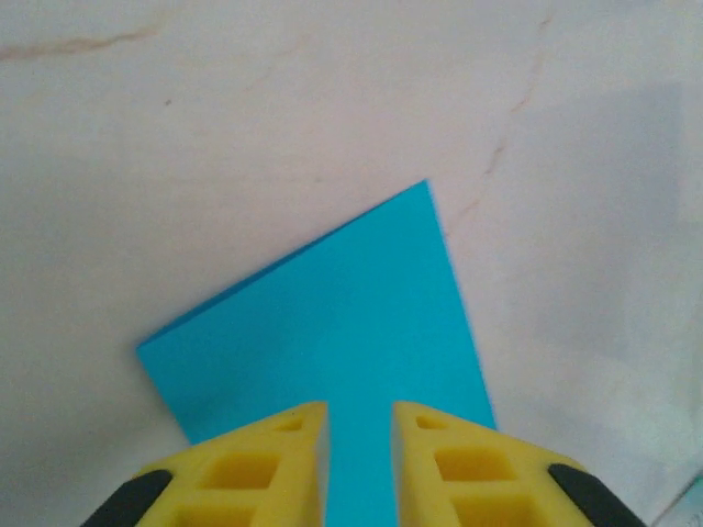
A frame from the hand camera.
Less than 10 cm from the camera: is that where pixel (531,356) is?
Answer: no
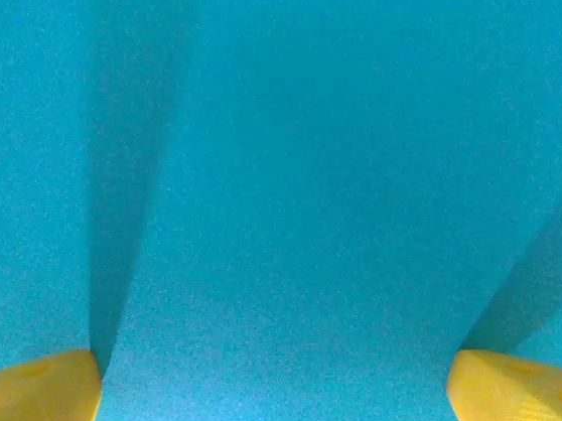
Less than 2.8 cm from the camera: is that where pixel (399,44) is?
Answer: no
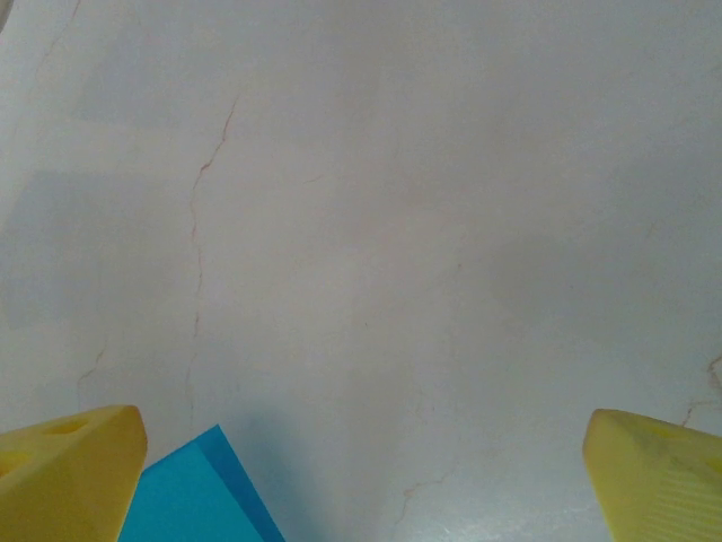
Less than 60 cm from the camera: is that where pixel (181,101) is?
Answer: yes
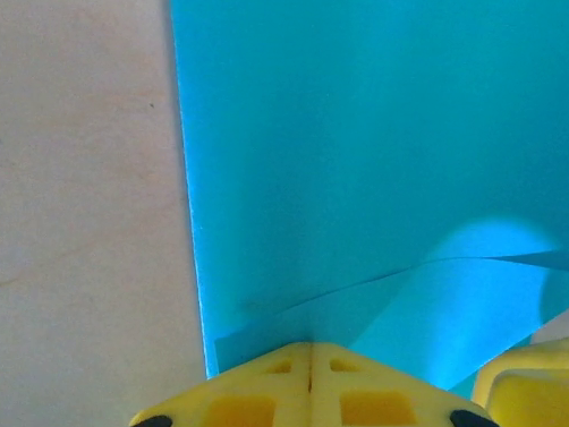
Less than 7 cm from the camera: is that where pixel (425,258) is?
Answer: no
